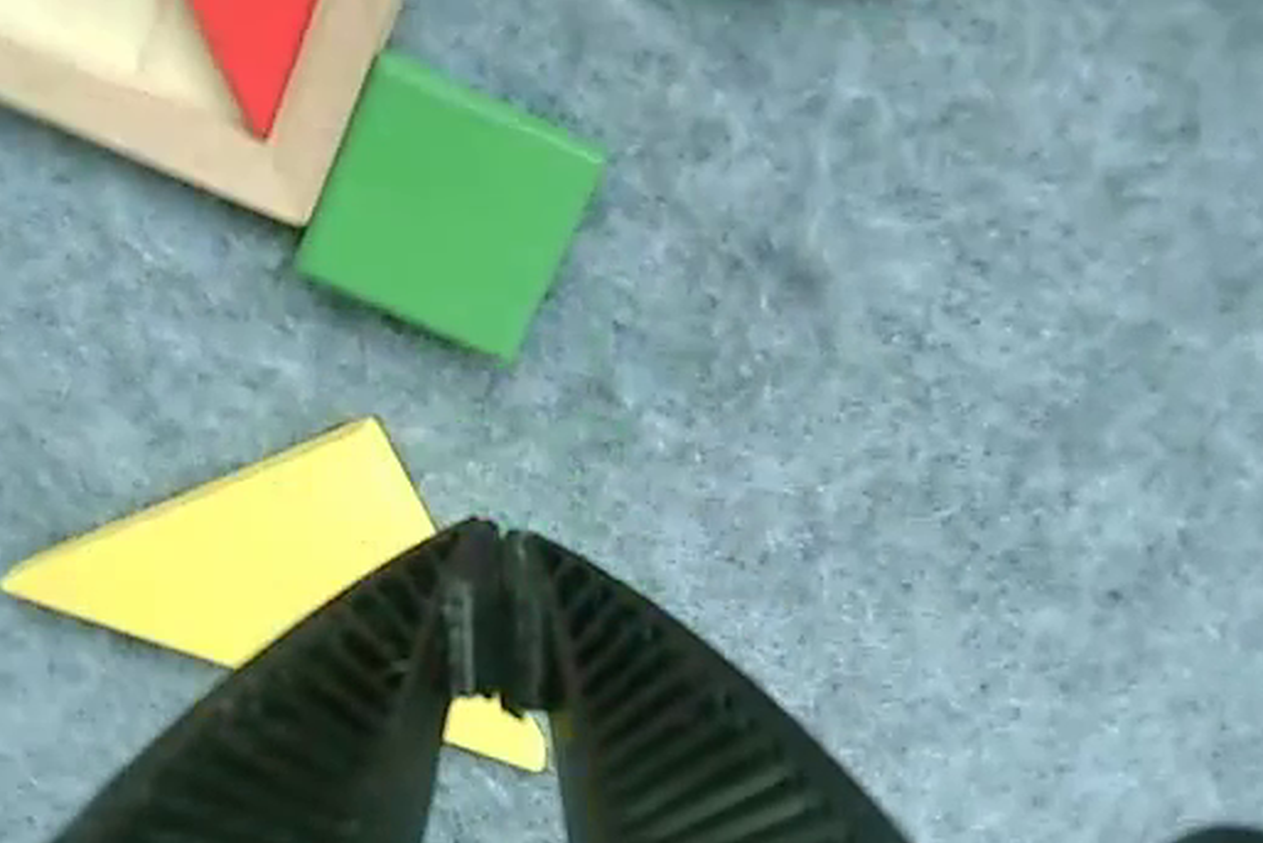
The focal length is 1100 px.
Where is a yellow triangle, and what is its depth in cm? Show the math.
Location: (242, 554)
Opposite edges: (102, 623), (417, 492)
Apparent span = √((417 - 102)² + (623 - 492)²) = 341 px
Physical span ≈ 5.7 cm
Depth = focal length · physical span / apparent span = 1100 · 5.7 / 341 = 18.4 cm
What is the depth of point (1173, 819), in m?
0.206
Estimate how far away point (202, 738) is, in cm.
8.8
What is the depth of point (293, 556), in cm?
17.9
